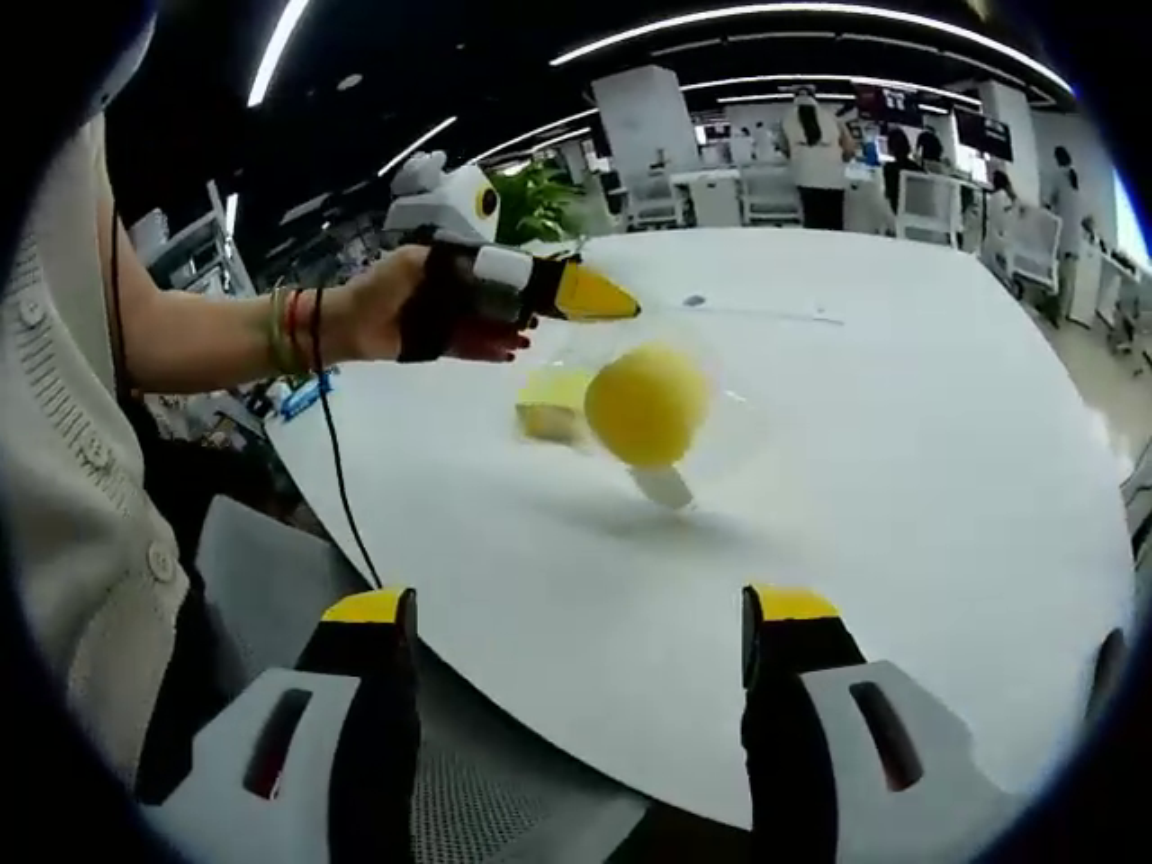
The estimated width of the round yellow sample is 72 millimeters.
The estimated depth of the round yellow sample from the camera is 231 millimeters.
